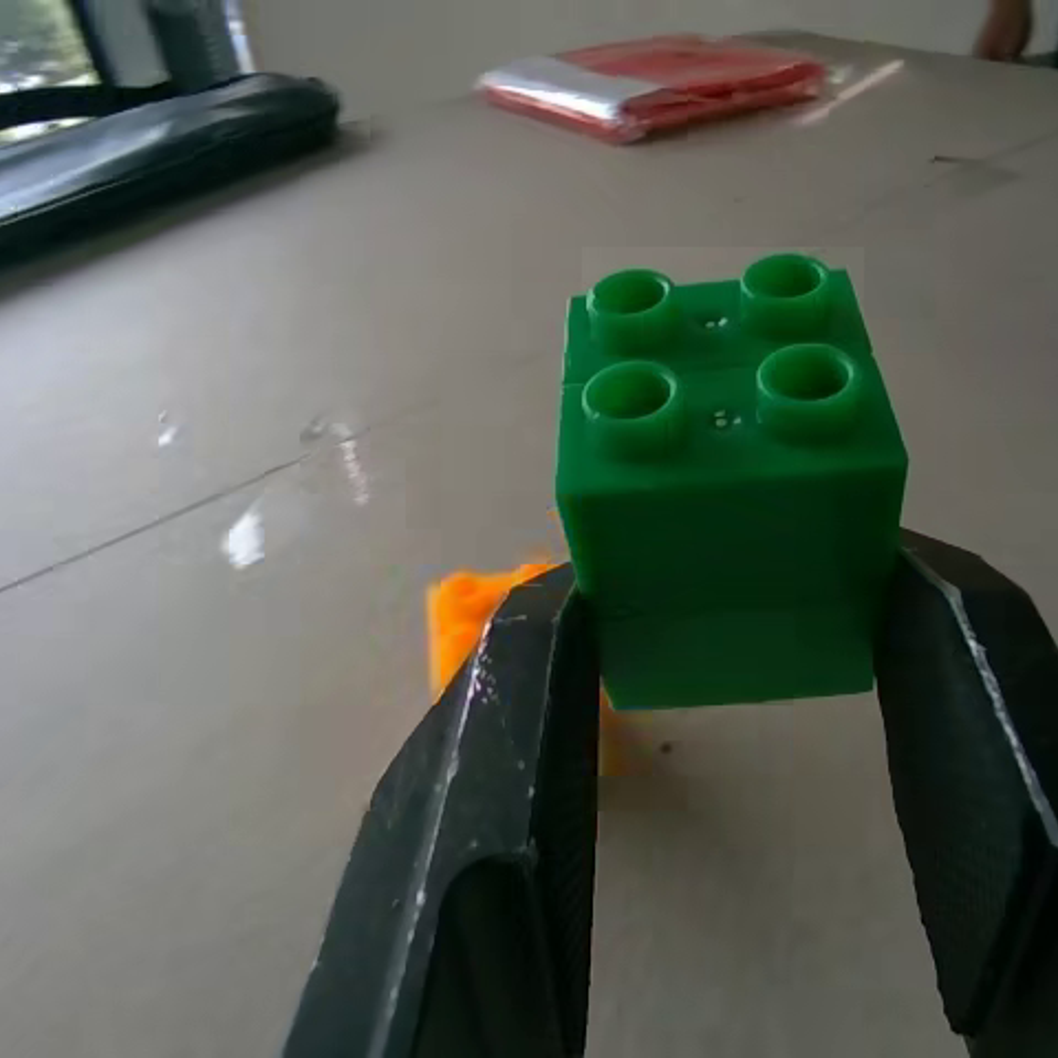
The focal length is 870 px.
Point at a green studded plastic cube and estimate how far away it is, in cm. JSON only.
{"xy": [728, 474], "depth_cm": 8.1}
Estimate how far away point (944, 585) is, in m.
0.080
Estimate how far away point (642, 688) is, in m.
0.104
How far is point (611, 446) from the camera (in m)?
0.083
